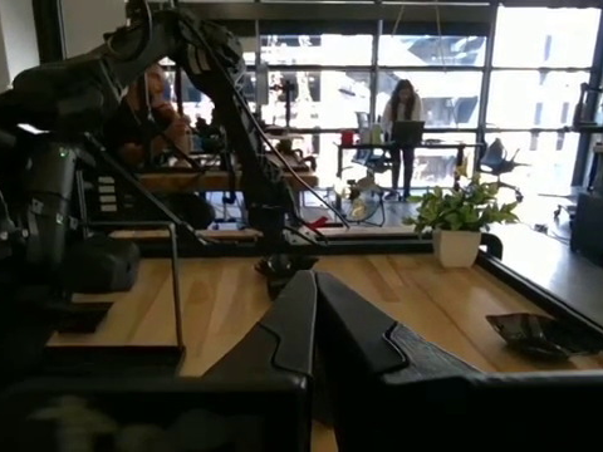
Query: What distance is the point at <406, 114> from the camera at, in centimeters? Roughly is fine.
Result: 435 centimeters.
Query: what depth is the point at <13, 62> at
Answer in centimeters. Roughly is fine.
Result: 320 centimeters.
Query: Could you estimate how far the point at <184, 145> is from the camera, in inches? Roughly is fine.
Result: 75 inches.
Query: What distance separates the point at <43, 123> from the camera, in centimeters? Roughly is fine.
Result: 33 centimeters.
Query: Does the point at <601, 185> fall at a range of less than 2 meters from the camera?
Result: No.
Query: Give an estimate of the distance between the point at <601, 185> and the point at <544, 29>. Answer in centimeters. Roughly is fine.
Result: 190 centimeters.
